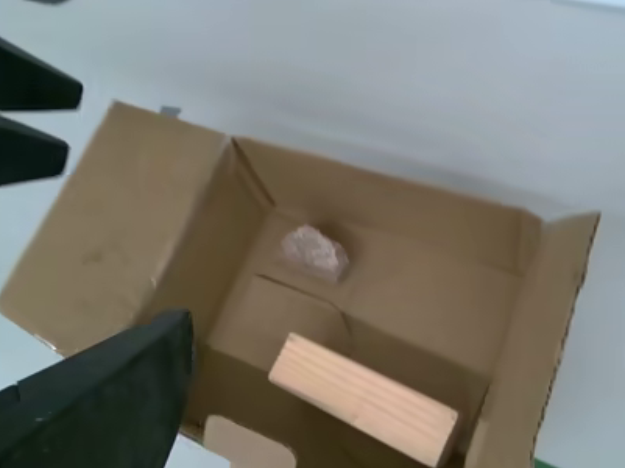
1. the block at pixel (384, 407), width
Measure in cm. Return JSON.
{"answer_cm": 3.4}
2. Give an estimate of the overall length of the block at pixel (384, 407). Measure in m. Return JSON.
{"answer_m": 0.123}
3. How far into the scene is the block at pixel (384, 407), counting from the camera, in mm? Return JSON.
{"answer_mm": 378}
